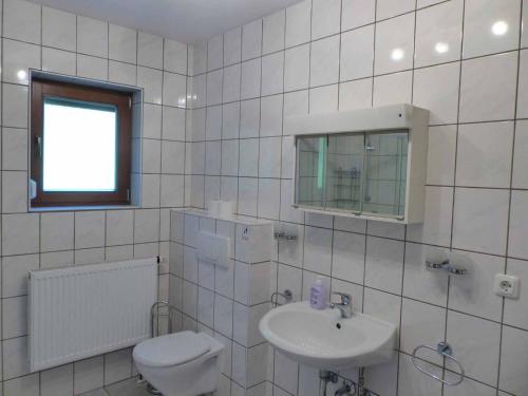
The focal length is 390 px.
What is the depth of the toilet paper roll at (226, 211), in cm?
236.7
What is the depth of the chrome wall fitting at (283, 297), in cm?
212.8
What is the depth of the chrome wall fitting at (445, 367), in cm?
146.6
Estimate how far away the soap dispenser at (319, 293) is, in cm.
185.0
